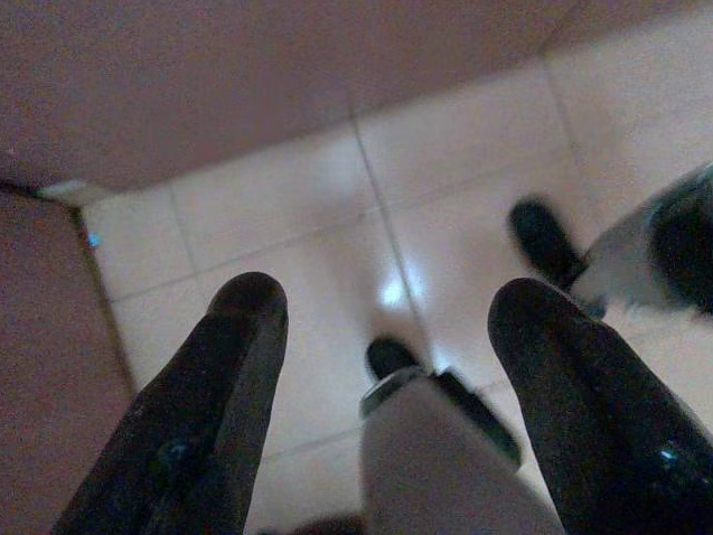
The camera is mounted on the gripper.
Operator: depth of point (556,214)
Answer in inches. Digits only.
Robot: 25.2
Operator: Give the depth of point (378,285) relative to the camera. Answer in inches. Digits only.
Robot: 25.7
Operator: More than 13 in between the camera and point (444,170)? Yes or no?
Robot: yes
Operator: Depth estimate for point (385,277), please. Answer in inches. Digits only.
Robot: 25.7
